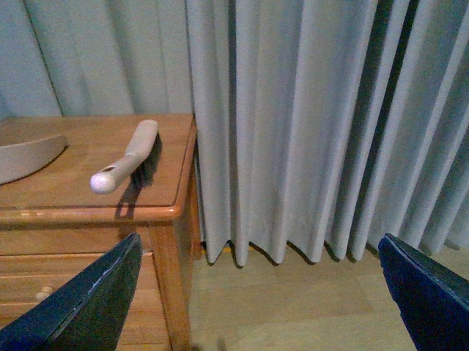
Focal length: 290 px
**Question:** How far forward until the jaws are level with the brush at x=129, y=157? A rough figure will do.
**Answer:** Something like 11 inches.

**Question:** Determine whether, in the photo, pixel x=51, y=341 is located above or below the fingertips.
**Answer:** In the photo, pixel x=51, y=341 is below the fingertips.

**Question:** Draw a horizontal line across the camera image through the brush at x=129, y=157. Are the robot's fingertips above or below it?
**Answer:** In the camera image, the robot's fingertips are below the brush at x=129, y=157.

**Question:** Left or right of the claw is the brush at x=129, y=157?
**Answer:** I'm going with left.

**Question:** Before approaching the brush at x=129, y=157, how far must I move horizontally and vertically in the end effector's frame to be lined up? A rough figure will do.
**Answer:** Move 6 inches left and 4 inches down.

